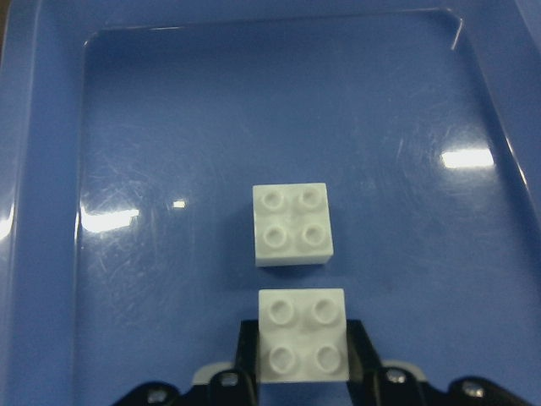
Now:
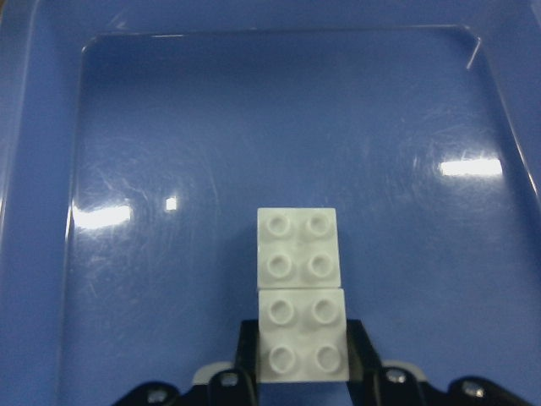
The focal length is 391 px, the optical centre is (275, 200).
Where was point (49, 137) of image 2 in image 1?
[57, 126]
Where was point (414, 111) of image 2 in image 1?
[400, 90]
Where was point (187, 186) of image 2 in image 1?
[187, 168]
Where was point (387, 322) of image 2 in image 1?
[378, 287]
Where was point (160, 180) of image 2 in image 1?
[161, 163]
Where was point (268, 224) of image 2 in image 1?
[263, 200]
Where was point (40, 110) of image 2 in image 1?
[48, 100]
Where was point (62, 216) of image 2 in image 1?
[71, 198]
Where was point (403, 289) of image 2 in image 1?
[393, 257]
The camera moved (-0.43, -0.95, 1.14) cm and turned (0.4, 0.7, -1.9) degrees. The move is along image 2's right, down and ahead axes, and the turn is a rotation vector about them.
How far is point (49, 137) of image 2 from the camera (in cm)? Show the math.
Match in image 1: (57, 126)
Lens distortion: small
With the camera's turn undone = (57, 126) rotated by (-0.4, -0.7, 1.9) degrees = (54, 121)
Shift in y = 121 - 137 = -16 px
Pixels from centre = 121 - 200 = -79 px
Depth = (focal length · move down - pixels from centre · move ahead) / shift = (391 · (-0.95) - (-79) · 1.14) / (-16) = (-371.45 - (-90.06)) / (-16) = -281.39 / (-16) = 17.6 cm
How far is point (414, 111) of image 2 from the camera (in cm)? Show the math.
Match in image 1: (400, 90)
Lens distortion: small
With the camera's turn undone = (400, 90) rotated by (-0.4, -0.7, 1.9) degrees = (398, 97)
Shift in x = 398 - 414 = -16 px
Pixels from centre = 398 - 275 = 123 px
Depth = (focal length · move right - pixels from centre · move ahead) / shift = (391 · (-0.43) - 123 · 1.14) / (-16) = (-168.13 - 140.22) / (-16) = -308.35 / (-16) = 19.3 cm
